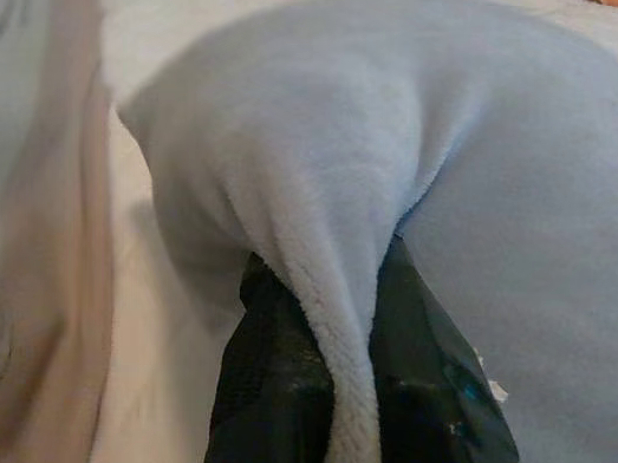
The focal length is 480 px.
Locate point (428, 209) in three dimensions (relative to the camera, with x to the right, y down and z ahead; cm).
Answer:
(2.5, -0.5, 10.2)

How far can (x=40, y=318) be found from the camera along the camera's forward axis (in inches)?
11.40

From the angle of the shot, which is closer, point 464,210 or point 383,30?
point 464,210

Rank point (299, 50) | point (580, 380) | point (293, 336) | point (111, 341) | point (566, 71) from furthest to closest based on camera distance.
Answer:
1. point (111, 341)
2. point (566, 71)
3. point (299, 50)
4. point (580, 380)
5. point (293, 336)

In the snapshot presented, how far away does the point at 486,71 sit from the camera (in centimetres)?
11.9

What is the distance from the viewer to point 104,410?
292 mm

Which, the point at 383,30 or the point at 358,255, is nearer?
the point at 358,255

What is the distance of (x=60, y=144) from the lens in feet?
1.419

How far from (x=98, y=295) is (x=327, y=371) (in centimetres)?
32.4

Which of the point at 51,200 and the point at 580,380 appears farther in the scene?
the point at 51,200

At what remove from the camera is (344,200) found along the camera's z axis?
6.9 centimetres

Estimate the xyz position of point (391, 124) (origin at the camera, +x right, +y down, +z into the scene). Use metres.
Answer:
(0.016, -0.020, 0.093)

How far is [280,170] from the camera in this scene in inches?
2.76

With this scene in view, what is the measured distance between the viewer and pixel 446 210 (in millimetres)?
103

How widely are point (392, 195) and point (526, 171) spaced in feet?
0.160

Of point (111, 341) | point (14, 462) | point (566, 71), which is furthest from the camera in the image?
point (111, 341)

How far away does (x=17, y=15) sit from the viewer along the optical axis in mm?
427

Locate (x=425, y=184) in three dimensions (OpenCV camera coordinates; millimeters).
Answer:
(24, -9, 99)

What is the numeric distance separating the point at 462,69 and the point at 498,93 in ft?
0.034

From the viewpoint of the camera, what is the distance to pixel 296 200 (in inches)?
2.64

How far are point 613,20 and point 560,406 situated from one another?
85.9 centimetres

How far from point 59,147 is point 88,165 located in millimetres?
29

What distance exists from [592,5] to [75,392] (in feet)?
2.953
